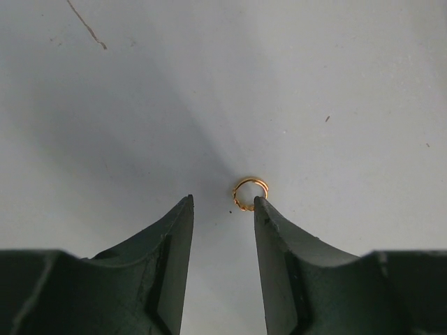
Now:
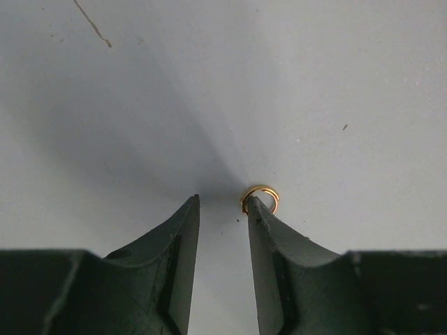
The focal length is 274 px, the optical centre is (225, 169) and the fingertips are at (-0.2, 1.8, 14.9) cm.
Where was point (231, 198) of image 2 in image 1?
[223, 190]
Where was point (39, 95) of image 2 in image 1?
[38, 98]
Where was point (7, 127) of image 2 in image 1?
[8, 130]
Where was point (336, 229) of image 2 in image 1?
[324, 218]
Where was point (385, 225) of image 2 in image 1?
[370, 213]
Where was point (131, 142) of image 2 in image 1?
[127, 140]
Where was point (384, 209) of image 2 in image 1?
[368, 197]
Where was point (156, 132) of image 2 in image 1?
[150, 129]
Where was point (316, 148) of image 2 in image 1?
[301, 139]
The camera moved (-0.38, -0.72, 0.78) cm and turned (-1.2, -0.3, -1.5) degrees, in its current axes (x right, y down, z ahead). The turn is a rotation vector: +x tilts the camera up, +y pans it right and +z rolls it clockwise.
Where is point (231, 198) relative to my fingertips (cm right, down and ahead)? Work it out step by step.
Match in image 1: (223, 190)
Lens distortion: small
Without the rotation = (223, 190) rotated by (1.2, 0.3, 1.5) degrees = (224, 184)
Disparity in y = 184 - 198 = -14 px
Pixels from centre = 184 - 169 = 15 px
Depth = (focal length * move down - pixels from centre * move ahead) / disparity = (274 * (-0.72) - 15 * 0.78) / (-14) = (-197.28 - 11.7) / (-14) = -208.98 / (-14) = 14.9 cm
Right of the camera = (x - centre x) * depth / focal length = (231 - 225) * 14.9 / 274 = 0.3 cm
Down from the camera = (y - centre y) * depth / focal length = (198 - 169) * 14.9 / 274 = 1.6 cm
From the fingertips = (right, down, depth) - fingertips = (0.3, 1.6, 14.9) - (-0.2, 1.8, 14.9) = (0.5, -0.2, 0.0) cm
Would the fingertips close on that exact spot? yes
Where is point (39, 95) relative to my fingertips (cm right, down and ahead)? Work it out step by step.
Match in image 1: (38, 98)
Lens distortion: small
Without the rotation = (38, 98) rotated by (1.2, 0.3, 1.5) degrees = (41, 87)
Disparity in y = 87 - 95 = -8 px, too small to triangulate
Depth ≈ 13.1 cm
Right of the camera = (x - centre x) * depth / focal length = (39 - 225) * 13.1 / 274 = -8.9 cm
Down from the camera = (y - centre y) * depth / focal length = (95 - 169) * 13.1 / 274 = -3.5 cm
From the fingertips = (right, down, depth) - fingertips = (-8.9, -3.5, 13.1) - (-0.2, 1.8, 14.9) = (-8.7, -5.3, -1.8) cm
Would the fingertips close on that exact spot? no
